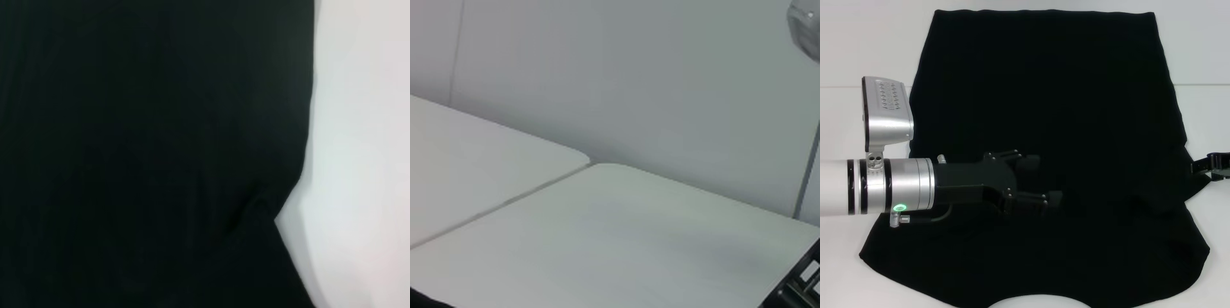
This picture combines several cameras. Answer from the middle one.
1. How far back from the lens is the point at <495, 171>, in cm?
78.8
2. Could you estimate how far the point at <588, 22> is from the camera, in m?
0.886
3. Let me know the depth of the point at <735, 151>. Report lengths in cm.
85.4
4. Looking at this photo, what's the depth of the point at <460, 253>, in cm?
61.6
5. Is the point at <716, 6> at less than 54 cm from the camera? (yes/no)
No
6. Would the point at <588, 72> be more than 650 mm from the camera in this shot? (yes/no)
Yes
